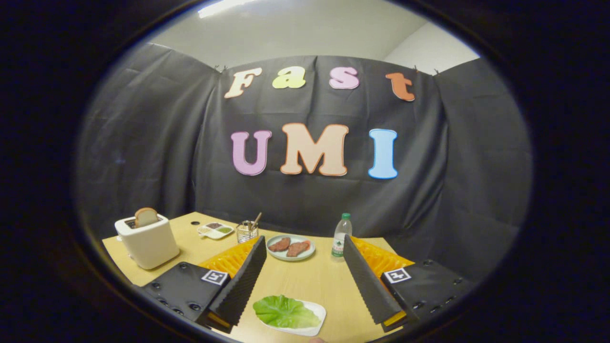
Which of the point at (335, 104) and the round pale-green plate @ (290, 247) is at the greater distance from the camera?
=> the point at (335, 104)
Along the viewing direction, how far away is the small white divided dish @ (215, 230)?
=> 63.8 cm
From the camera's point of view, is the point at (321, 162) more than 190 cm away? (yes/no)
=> no
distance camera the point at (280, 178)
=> 88.1 cm
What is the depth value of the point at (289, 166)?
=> 86.7 cm
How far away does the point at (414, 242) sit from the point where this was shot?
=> 73.3 cm
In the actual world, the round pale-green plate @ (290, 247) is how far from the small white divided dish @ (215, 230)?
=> 39.4 cm
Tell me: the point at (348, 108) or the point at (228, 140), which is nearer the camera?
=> the point at (348, 108)
